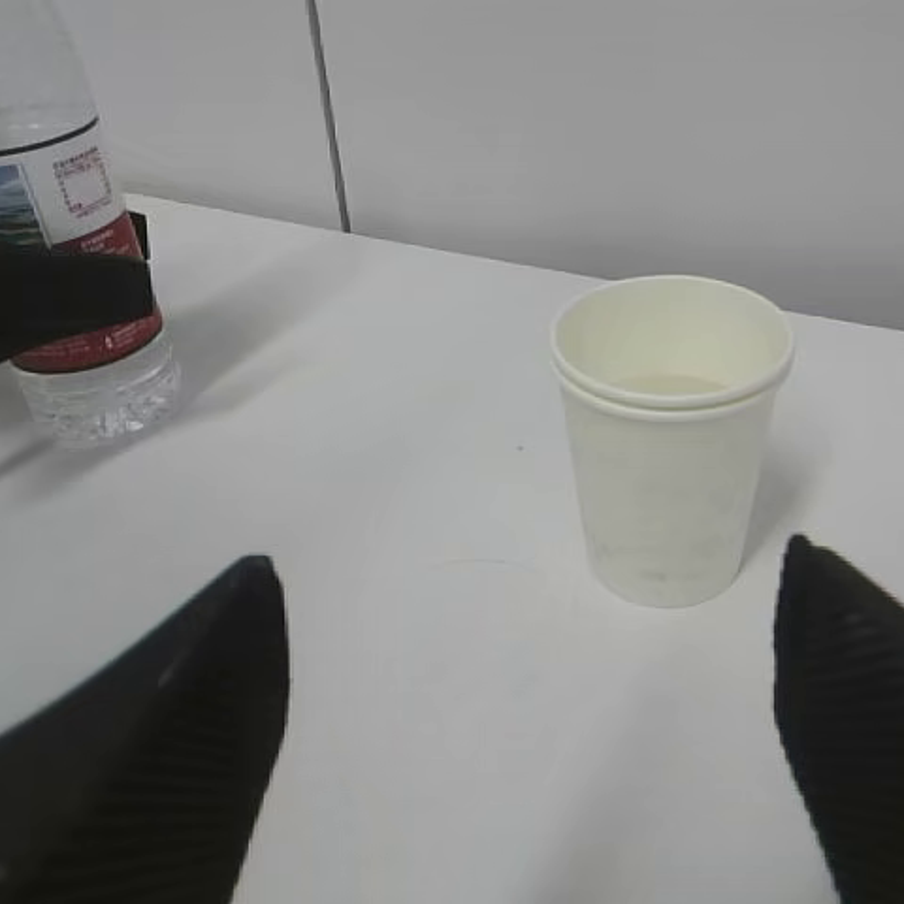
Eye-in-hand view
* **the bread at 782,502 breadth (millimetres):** can't see any bread
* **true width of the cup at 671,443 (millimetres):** 58
